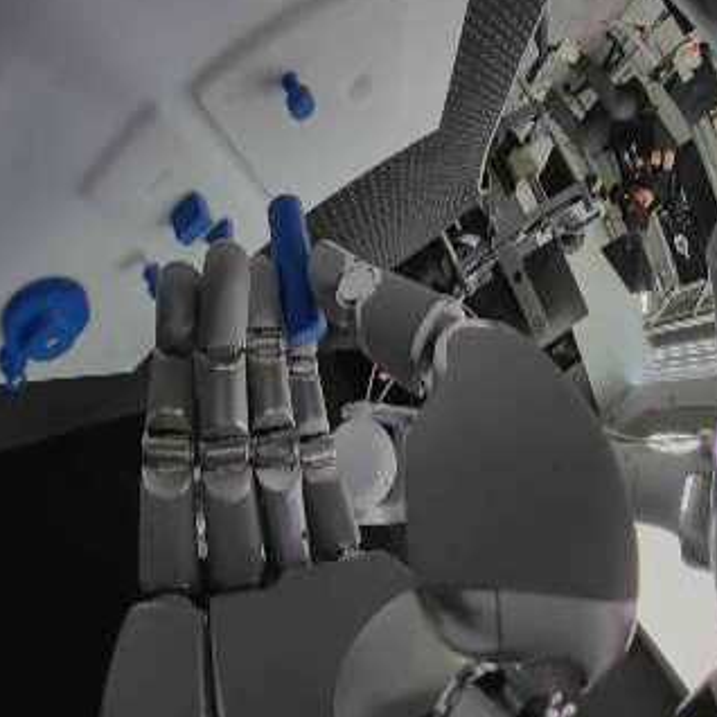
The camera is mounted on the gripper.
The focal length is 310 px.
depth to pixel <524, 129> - 40 inches
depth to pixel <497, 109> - 11 inches
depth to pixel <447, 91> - 8 inches
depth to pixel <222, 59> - 4 inches
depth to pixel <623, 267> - 84 inches
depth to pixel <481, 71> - 8 inches
